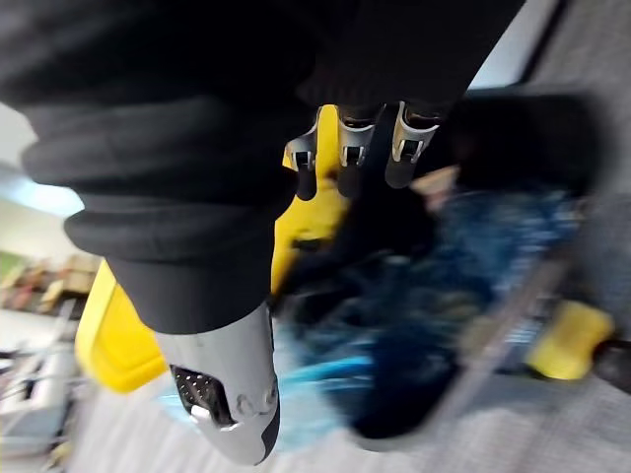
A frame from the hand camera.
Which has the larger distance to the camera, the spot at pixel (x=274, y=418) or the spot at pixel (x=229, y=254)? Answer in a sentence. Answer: The spot at pixel (x=274, y=418) lies farther out.
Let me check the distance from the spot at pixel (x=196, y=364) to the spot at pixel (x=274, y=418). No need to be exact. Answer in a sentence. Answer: The distance is about 0.03 m.
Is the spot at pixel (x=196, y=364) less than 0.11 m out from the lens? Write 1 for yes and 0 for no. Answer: 1
